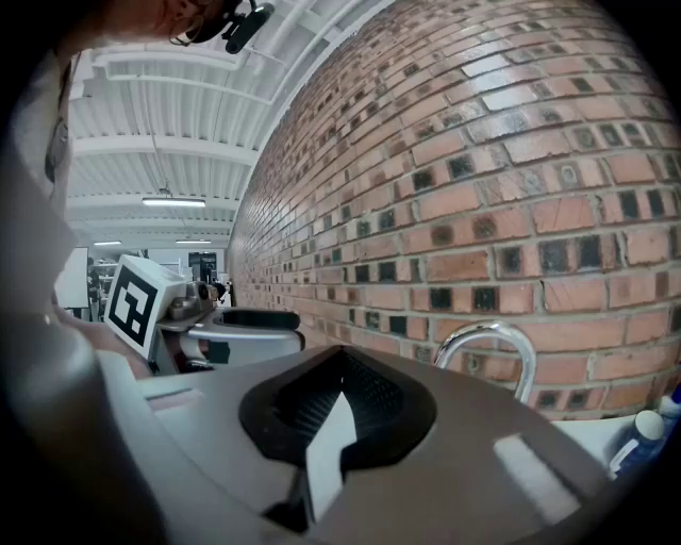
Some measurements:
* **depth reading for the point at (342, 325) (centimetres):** 49
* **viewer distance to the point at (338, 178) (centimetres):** 48
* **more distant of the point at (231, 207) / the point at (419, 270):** point at (231, 207)
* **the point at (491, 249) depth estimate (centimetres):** 21
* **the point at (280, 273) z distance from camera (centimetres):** 88
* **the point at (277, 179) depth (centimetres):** 94
